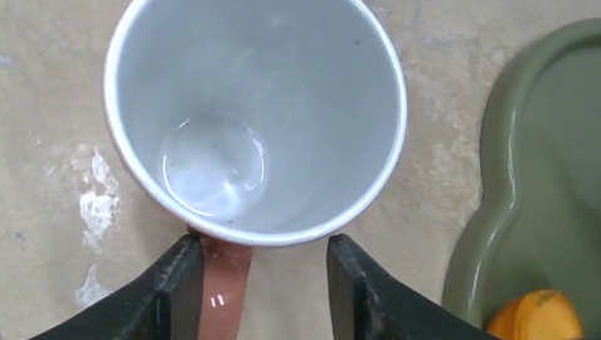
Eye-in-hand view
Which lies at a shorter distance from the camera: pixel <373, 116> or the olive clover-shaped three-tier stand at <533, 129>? pixel <373, 116>
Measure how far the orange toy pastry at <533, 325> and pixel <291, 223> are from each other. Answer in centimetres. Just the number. 12.3
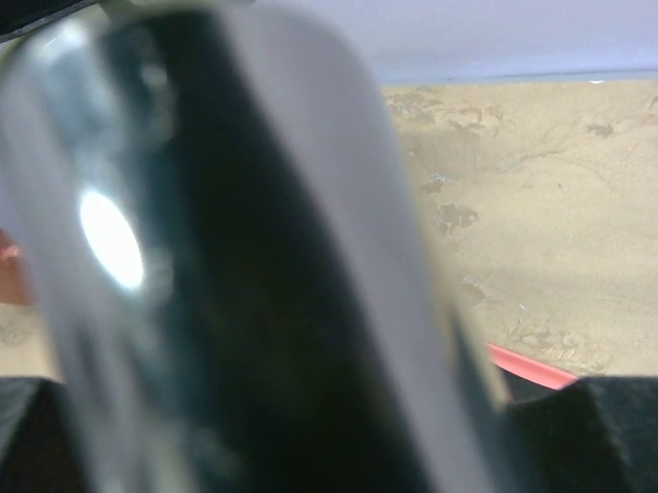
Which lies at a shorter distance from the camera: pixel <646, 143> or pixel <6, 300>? pixel <646, 143>
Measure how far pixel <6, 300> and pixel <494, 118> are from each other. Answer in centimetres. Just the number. 59.1
